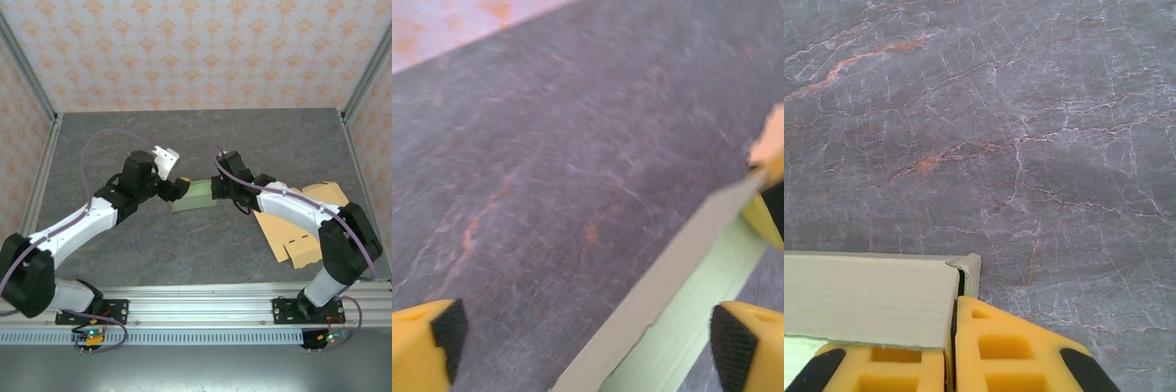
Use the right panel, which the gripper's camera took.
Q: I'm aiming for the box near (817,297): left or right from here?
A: Left.
